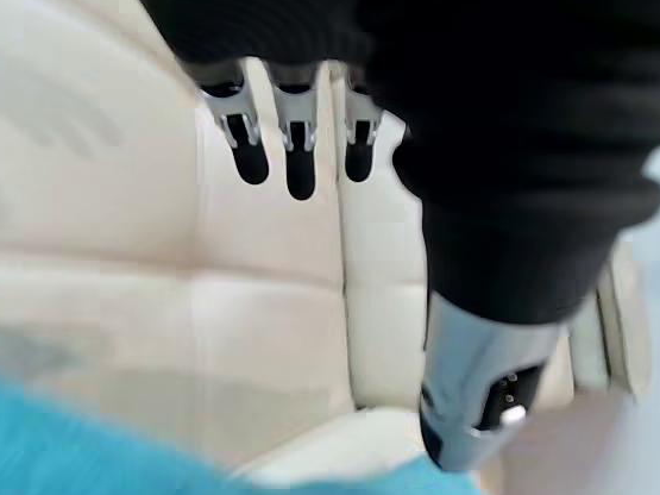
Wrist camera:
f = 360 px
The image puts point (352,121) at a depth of 154 mm.
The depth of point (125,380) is 255 mm.
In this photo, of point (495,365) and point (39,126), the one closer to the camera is point (495,365).
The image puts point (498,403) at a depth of 73 mm.
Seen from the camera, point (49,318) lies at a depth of 220 mm.
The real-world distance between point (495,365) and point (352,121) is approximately 117 mm.
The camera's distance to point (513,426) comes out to 78 mm.
